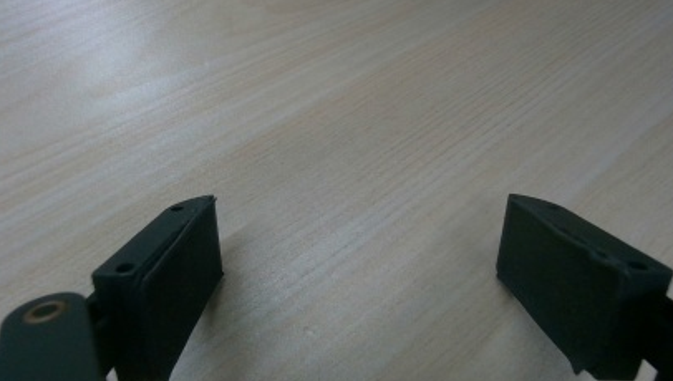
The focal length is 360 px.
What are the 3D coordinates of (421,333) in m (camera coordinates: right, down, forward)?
(0.024, 0.040, 0.100)

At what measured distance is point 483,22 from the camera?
0.17 m

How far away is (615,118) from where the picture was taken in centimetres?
14.1

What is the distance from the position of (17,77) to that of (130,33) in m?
0.05

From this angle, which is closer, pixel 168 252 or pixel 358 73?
pixel 168 252

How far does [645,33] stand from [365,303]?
0.18 metres

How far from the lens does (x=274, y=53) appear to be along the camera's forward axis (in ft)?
0.51

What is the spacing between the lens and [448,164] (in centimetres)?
12.8

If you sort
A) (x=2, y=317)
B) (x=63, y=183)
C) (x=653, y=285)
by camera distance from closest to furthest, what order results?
(x=653, y=285), (x=2, y=317), (x=63, y=183)

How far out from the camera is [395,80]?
148 mm

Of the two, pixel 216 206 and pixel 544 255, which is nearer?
pixel 544 255

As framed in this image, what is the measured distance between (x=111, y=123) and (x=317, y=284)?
0.10 metres

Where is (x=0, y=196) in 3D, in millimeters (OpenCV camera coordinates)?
(-112, 2, 118)

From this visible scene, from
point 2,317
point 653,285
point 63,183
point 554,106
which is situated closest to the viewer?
point 653,285

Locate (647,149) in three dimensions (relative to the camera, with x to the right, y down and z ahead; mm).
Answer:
(116, -15, 134)

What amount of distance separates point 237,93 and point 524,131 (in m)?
0.11

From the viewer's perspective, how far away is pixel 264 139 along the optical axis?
132 mm

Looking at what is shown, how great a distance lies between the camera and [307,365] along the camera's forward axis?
0.10m

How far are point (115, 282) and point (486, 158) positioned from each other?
119mm

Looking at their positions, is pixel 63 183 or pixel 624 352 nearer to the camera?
pixel 624 352

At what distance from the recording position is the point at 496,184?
4.92 inches

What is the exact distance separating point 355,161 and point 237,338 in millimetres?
68

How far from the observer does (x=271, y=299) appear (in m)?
0.10
